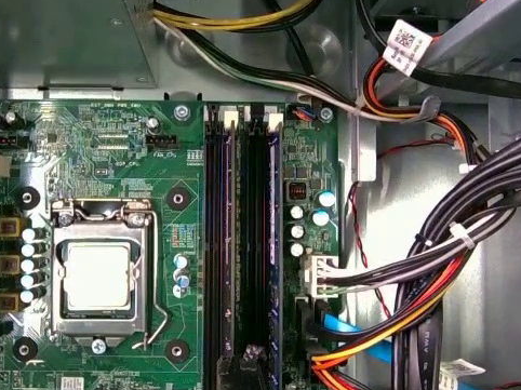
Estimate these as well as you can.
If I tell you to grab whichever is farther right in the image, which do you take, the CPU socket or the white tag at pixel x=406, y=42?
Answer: the white tag
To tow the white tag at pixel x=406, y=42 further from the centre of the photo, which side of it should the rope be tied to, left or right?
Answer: right
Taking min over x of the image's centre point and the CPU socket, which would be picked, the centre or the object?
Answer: the object
